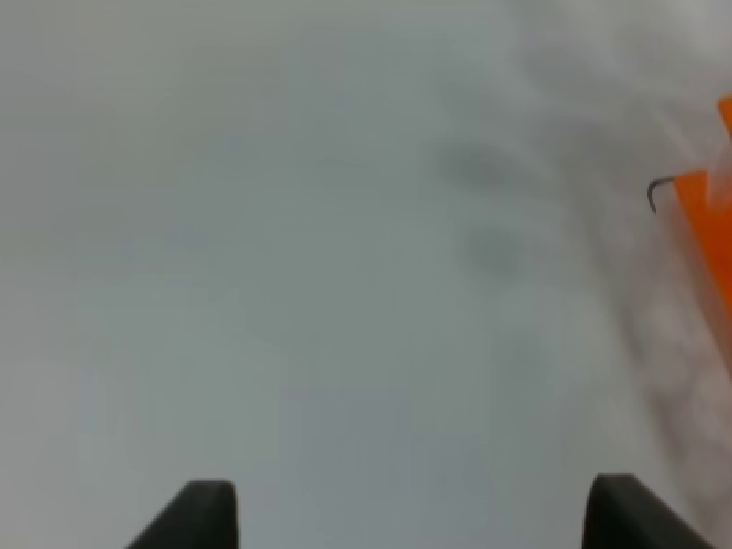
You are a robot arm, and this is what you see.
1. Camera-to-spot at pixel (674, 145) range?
about 317 mm
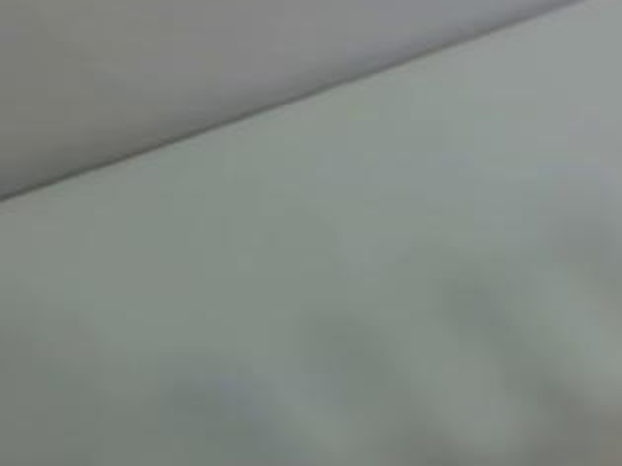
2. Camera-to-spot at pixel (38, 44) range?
about 362 mm
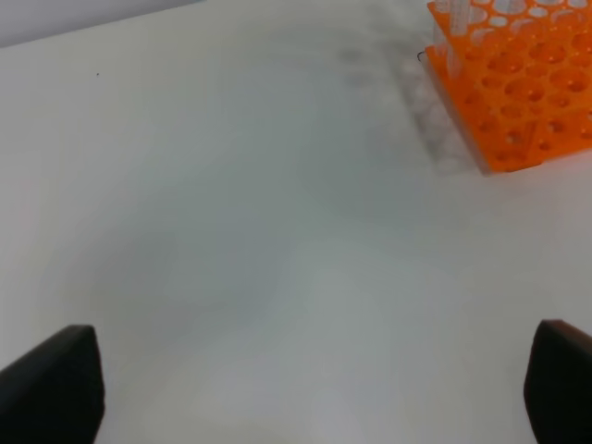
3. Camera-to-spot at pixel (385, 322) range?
about 367 mm
